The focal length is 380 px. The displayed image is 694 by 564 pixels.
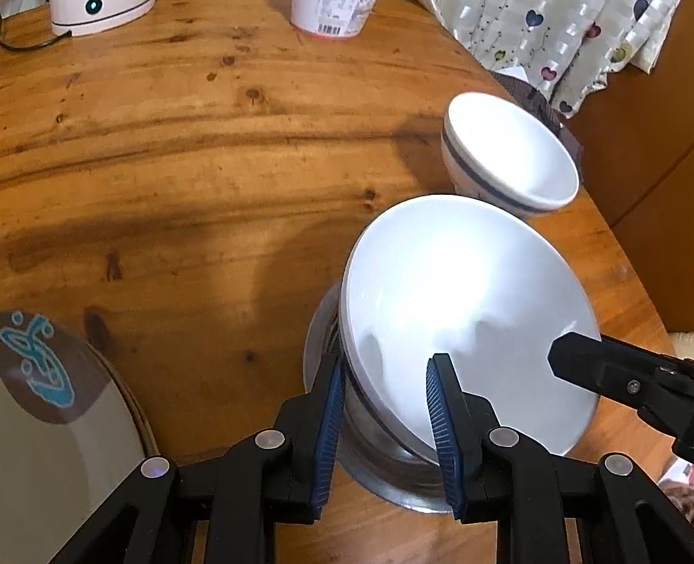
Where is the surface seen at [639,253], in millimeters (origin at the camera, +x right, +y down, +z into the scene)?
(773, -70, 800)

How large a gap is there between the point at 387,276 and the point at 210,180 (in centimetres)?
15.6

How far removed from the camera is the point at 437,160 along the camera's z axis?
0.991 feet

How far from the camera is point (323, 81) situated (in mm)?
323

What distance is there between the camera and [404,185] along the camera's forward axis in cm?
27.6

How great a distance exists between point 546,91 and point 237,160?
925 mm

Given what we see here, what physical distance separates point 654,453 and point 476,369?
22.2 cm

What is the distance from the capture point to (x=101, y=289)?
18.3cm

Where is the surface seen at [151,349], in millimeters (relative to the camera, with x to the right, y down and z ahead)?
(-101, 35, 177)

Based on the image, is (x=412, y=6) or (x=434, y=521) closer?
(x=434, y=521)

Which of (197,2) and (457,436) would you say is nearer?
(457,436)

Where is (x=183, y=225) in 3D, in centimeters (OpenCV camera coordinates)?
(-9.9, -3.3, 21.6)

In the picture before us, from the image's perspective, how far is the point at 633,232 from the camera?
0.803 meters

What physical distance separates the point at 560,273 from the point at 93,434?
0.215m

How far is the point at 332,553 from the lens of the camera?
14.9 cm

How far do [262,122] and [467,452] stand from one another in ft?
0.898

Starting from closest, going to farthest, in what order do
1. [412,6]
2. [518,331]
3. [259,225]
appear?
[518,331], [259,225], [412,6]

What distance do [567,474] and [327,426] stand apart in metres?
0.058

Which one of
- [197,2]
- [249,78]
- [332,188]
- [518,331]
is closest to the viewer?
[518,331]

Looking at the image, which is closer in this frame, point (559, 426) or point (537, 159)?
point (559, 426)

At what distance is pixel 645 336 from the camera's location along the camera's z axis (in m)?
0.267

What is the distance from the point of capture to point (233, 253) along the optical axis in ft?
0.705

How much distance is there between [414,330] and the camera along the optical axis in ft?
0.488
